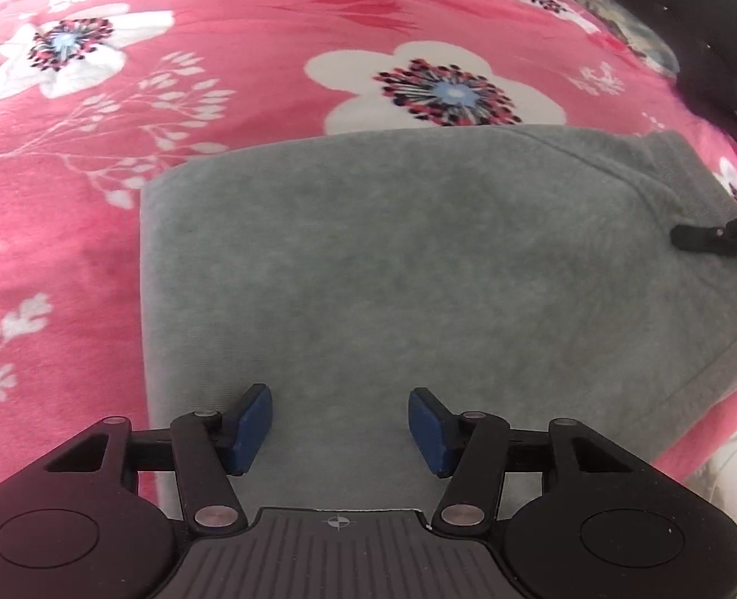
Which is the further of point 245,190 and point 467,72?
point 467,72

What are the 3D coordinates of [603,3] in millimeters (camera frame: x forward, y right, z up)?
(679, 566, 687)

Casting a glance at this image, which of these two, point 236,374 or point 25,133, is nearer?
point 236,374

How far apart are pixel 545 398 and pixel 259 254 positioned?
13.7cm

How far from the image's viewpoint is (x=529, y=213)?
205 mm

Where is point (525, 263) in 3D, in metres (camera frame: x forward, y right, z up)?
(0.194, 0.076, 0.018)

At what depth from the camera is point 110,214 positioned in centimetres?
21.0

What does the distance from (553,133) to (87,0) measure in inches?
23.58

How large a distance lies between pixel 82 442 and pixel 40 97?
14.75 inches

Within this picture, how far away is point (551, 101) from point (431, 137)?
26.3cm

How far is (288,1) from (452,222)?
1.241ft

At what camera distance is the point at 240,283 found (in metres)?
0.157

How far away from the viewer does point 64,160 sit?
0.226 m

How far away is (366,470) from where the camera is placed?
0.143 metres

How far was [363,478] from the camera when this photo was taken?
14.2cm

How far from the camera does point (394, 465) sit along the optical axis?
14.5cm

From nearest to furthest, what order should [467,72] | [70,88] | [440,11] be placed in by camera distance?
[70,88] < [467,72] < [440,11]

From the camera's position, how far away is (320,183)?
0.593 feet

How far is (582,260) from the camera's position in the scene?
0.659 ft

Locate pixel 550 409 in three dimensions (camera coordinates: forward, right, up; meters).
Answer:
(0.167, 0.080, -0.048)

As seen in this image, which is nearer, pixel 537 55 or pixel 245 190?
pixel 245 190

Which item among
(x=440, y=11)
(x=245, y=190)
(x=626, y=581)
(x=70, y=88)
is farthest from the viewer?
(x=440, y=11)

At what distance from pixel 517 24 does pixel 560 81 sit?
16.5cm
